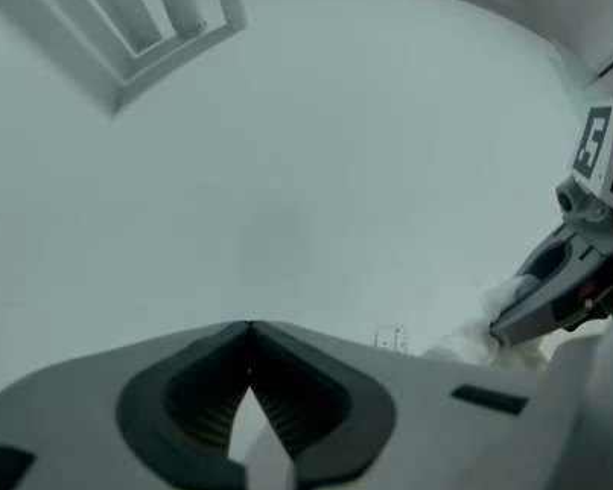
Estimate the distance from the camera to the spot at (210, 133). Answer in a sentence.
=> I'd estimate 0.615 metres.
Estimate the distance from the camera to the spot at (304, 248). Answer in a sentence.
=> I'd estimate 0.618 metres.
Estimate the distance from the camera to the spot at (323, 171). Answer in a sentence.
=> I'd estimate 0.639 metres.
